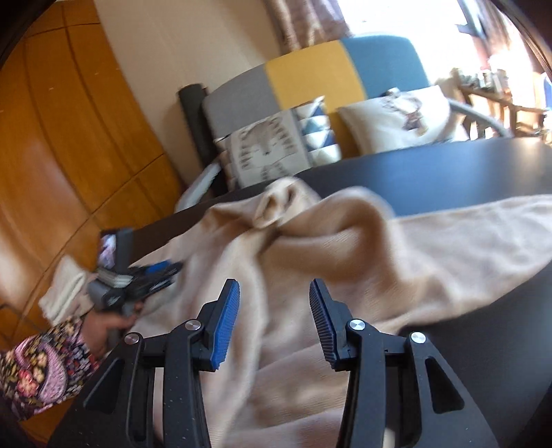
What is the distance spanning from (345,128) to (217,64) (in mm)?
829

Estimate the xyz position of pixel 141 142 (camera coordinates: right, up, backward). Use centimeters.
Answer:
(-85.1, 57.5, -111.2)

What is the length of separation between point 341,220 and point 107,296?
299mm

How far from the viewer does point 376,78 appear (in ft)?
2.152

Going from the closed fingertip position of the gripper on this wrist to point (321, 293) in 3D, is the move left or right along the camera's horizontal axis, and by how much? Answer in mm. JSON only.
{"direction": "right", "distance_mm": 22}

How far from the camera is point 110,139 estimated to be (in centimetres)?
87.3

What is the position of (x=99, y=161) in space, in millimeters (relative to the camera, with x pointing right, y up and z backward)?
(-917, 368, -808)

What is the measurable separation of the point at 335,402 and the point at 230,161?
0.912 m

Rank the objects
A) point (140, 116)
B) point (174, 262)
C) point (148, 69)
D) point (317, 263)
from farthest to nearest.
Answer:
point (140, 116), point (148, 69), point (174, 262), point (317, 263)

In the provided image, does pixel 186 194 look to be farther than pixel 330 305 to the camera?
Yes

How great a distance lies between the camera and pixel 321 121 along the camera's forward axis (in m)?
0.742

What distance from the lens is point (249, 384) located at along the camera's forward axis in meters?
0.148

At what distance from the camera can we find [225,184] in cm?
105.9

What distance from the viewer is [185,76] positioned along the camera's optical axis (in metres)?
0.968

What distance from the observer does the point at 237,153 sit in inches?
33.98

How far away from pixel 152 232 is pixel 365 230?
0.616 meters

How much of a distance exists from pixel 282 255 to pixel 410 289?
14.4cm

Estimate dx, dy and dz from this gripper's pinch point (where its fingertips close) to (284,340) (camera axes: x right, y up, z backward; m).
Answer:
(0.010, -0.063, -0.043)

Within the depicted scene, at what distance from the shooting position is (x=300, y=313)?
189 millimetres

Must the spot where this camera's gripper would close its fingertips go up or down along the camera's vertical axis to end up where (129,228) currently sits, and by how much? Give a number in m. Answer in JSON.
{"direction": "up", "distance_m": 0.038}

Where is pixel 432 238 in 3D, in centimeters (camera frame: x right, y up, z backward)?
(17.8, -0.9, -18.6)

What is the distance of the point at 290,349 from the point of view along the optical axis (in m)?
0.163

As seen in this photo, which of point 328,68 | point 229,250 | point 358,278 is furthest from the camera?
point 328,68

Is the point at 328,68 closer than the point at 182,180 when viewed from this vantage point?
Yes

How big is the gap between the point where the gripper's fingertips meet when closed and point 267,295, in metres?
0.098

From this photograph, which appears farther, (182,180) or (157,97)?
(182,180)

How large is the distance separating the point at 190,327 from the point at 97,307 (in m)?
0.233
